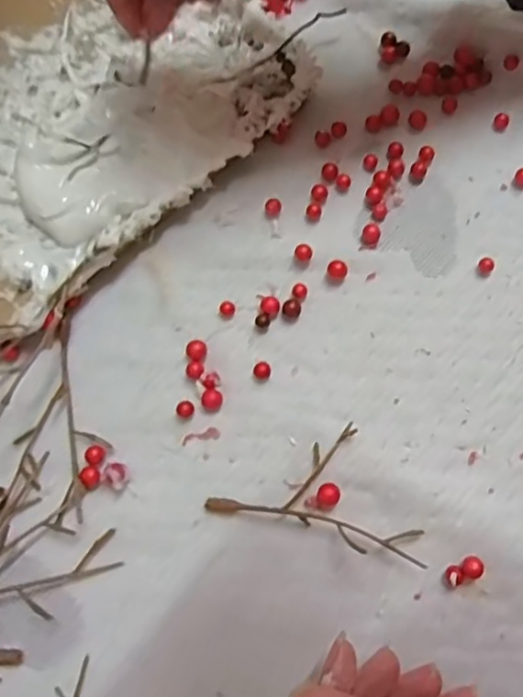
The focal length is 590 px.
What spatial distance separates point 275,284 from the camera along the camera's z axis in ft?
0.830

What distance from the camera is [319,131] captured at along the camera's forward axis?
260 mm

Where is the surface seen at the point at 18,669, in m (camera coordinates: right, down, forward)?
(-0.084, 0.113, 0.237)

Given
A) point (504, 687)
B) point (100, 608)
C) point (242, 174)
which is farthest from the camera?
point (242, 174)

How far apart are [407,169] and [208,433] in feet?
0.468

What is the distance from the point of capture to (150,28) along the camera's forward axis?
0.720 ft

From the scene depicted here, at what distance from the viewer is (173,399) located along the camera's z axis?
0.249 m

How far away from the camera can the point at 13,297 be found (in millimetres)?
261

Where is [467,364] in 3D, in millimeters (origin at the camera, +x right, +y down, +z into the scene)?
(86, 7, 238)

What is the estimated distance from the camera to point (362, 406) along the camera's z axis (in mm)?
240

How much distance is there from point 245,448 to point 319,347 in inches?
1.98

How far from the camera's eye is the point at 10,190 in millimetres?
269

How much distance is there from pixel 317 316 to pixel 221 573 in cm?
10.6

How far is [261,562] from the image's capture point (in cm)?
23.6

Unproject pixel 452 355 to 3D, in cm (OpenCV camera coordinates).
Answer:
(8.0, 0.3, 24.0)

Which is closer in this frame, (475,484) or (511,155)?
(475,484)

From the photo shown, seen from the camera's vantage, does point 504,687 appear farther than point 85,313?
No

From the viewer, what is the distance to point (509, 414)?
0.763 ft

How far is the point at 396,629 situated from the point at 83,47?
286 mm

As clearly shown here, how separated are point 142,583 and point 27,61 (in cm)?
23.5

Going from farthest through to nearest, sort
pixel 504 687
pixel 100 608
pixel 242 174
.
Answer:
pixel 242 174 → pixel 100 608 → pixel 504 687

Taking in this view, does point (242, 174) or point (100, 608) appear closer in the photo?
point (100, 608)
